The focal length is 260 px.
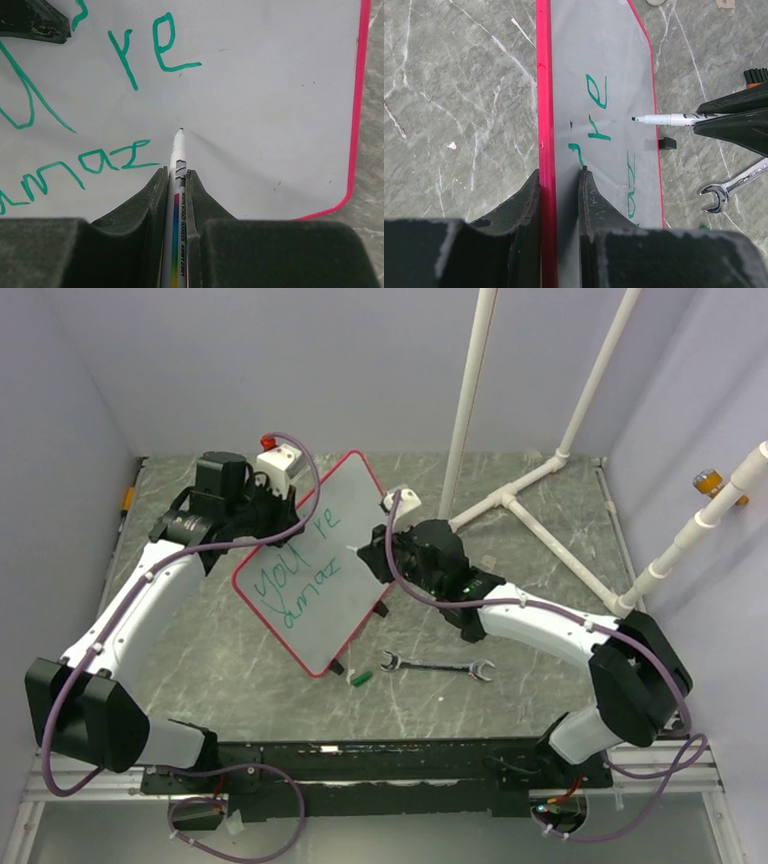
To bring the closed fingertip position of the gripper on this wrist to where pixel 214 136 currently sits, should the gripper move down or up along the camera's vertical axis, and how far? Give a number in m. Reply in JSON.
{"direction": "up", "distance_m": 0.024}

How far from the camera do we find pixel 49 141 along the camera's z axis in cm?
18.9

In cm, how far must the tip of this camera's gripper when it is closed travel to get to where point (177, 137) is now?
3.9

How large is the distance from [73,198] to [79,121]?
75 mm

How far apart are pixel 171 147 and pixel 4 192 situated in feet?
0.460

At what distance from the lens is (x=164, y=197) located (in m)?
0.116

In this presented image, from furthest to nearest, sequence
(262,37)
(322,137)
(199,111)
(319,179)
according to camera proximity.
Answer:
(319,179), (322,137), (199,111), (262,37)

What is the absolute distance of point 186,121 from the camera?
195 millimetres

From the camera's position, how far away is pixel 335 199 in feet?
0.875

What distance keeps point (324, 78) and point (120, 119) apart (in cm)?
15.2

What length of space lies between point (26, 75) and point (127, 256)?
6.29 inches

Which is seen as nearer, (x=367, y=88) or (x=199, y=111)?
(x=199, y=111)

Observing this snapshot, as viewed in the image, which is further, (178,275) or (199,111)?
(199,111)

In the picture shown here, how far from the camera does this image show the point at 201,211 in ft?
0.285

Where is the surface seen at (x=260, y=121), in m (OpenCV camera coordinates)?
(0.054, -0.018, 0.204)

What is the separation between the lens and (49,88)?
16.9 centimetres

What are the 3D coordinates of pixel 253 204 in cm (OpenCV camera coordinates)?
(5.9, 5.8, 25.4)

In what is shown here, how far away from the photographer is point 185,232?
0.345 feet

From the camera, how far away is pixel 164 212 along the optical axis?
4.50 inches

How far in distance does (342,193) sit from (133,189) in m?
0.206

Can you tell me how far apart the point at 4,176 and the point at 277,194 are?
235mm

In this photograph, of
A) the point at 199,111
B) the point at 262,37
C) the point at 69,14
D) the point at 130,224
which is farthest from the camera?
the point at 199,111

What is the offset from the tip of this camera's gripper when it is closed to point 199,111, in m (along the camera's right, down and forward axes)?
(0.014, -0.042, 0.044)

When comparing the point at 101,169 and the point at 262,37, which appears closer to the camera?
the point at 262,37

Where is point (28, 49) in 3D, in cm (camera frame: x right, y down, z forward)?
(-10.0, -5.7, 15.5)

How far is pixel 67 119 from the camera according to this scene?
18.2cm

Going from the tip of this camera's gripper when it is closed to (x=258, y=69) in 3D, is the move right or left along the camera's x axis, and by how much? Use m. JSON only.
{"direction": "right", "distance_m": 0.055}
